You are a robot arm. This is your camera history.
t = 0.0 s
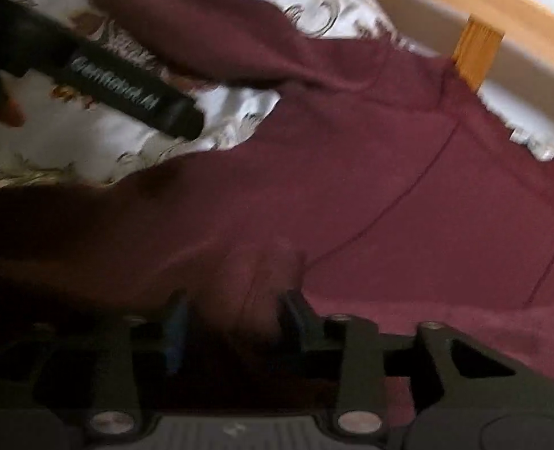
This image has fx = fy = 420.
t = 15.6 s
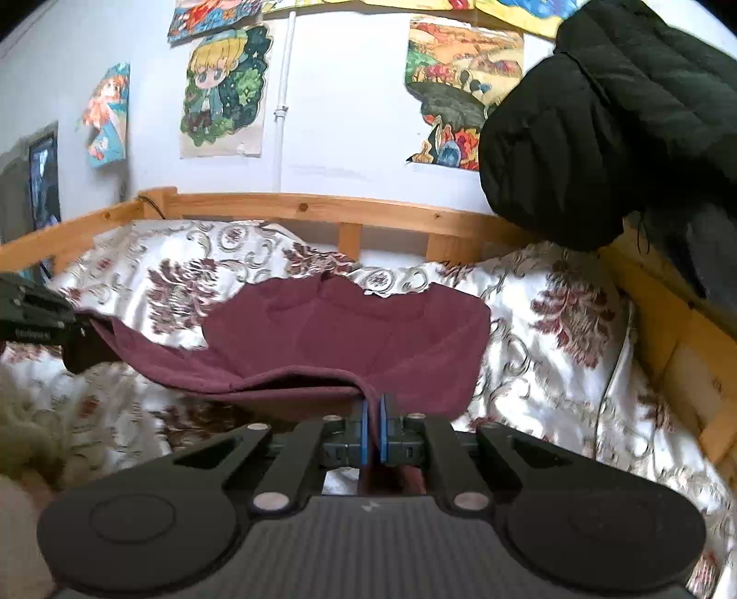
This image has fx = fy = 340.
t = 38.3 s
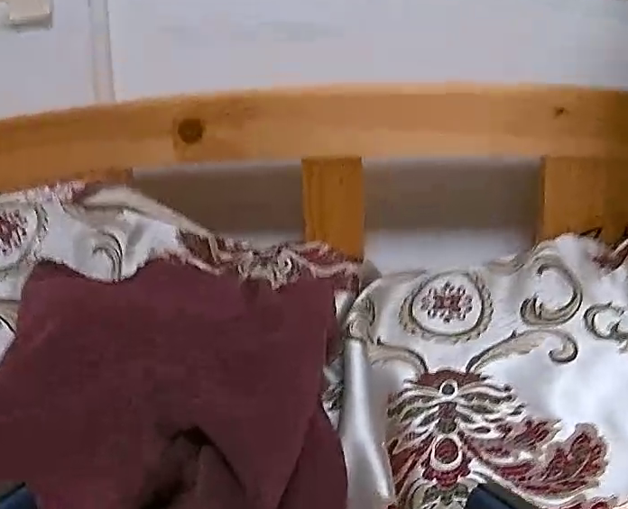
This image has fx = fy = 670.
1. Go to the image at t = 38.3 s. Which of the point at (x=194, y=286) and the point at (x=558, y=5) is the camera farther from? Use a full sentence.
Looking at the point at (x=194, y=286) and the point at (x=558, y=5), the one further back is the point at (x=558, y=5).
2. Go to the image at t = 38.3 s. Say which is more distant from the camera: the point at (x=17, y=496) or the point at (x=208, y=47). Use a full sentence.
In terms of distance to the camera, between the point at (x=17, y=496) and the point at (x=208, y=47) the larger belongs to the point at (x=208, y=47).
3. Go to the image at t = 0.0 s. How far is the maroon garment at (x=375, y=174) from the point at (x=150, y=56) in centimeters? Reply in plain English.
Straight-line distance, the maroon garment at (x=375, y=174) to the point at (x=150, y=56): 20.9 centimeters.
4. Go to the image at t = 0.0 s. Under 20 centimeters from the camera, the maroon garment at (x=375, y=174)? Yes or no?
No.
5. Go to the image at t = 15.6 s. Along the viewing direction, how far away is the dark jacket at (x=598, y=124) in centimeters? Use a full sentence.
The distance from the camera to the dark jacket at (x=598, y=124) comes out to 28.8 centimeters.
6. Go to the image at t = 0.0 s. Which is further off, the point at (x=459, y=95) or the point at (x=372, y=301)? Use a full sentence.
As for the point at (x=459, y=95) and the point at (x=372, y=301), the farther away is the point at (x=459, y=95).
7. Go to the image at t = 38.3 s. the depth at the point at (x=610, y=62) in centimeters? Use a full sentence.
By my estimate, the point at (x=610, y=62) is 53.0 centimeters from the camera.
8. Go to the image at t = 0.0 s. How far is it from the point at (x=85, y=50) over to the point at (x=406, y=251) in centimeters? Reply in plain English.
Straight-line distance, the point at (x=85, y=50) to the point at (x=406, y=251): 21.0 centimeters.
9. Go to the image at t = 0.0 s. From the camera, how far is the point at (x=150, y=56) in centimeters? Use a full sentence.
The point at (x=150, y=56) is at a depth of 32.4 centimeters.
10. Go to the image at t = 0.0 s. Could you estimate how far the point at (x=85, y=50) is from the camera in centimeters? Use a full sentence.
The z-distance from the camera to the point at (x=85, y=50) is 12.7 centimeters.
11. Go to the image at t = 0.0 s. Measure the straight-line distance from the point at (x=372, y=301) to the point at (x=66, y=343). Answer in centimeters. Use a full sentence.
The point at (x=66, y=343) lies at a distance from the point at (x=372, y=301) of about 18.4 centimeters.
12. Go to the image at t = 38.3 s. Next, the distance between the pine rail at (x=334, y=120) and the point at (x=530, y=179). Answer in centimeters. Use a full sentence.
The distance from the pine rail at (x=334, y=120) to the point at (x=530, y=179) is 16.3 centimeters.
